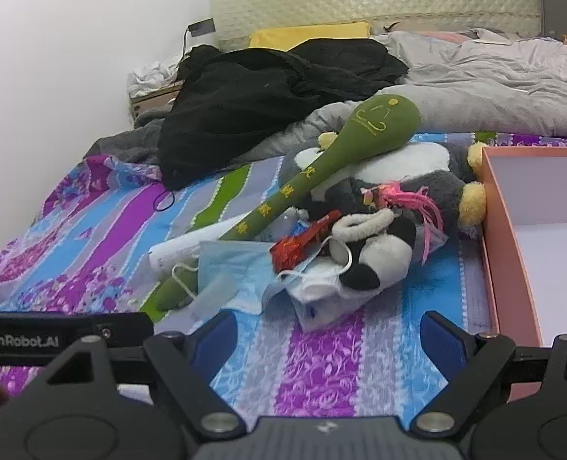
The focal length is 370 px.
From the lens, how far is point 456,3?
4.861ft

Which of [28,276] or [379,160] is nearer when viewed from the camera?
[379,160]

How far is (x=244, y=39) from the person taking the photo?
1877 millimetres

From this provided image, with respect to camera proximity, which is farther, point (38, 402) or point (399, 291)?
point (399, 291)

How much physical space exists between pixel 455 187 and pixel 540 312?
0.174 meters

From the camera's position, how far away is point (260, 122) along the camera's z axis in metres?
0.713

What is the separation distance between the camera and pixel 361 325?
37.2cm

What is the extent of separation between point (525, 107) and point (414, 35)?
0.601m

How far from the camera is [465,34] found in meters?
1.154

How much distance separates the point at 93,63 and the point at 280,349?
1.822 metres

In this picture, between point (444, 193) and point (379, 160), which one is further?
point (379, 160)

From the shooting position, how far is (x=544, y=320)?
30.3cm

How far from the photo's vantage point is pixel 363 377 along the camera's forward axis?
1.048 ft

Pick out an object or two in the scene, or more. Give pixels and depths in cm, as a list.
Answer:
- red wrapper (303,245): 40.4 cm
- long green plush mallet (348,152): 47.3 cm

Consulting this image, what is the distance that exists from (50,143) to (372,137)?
1542 mm

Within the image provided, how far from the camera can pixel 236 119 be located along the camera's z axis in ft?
2.306

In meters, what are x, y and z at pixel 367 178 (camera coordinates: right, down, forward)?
(0.108, -0.067, 0.466)

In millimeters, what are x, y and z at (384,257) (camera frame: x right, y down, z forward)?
(100, 28, 354)
